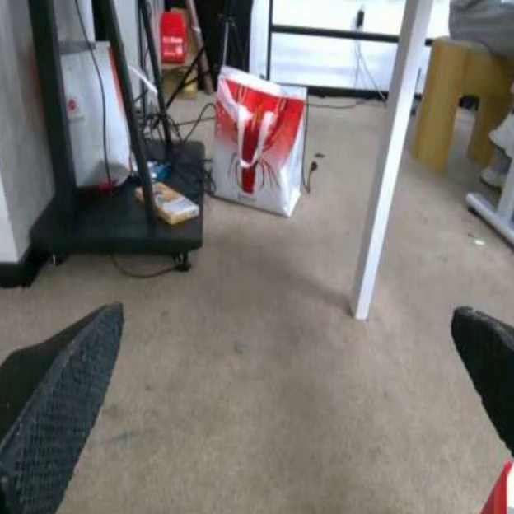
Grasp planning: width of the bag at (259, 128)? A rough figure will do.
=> It measures about 29 centimetres.
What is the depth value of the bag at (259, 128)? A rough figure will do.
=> That's 124 centimetres.
